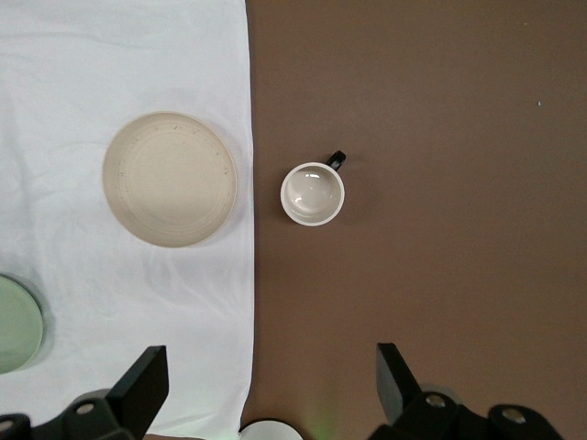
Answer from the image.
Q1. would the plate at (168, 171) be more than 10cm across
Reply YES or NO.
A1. YES.

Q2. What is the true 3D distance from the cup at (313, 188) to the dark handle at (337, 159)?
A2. Taking depth into account, the cup at (313, 188) and the dark handle at (337, 159) are 6cm apart.

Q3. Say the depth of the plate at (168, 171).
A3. The range from the camera to the plate at (168, 171) is 60cm.

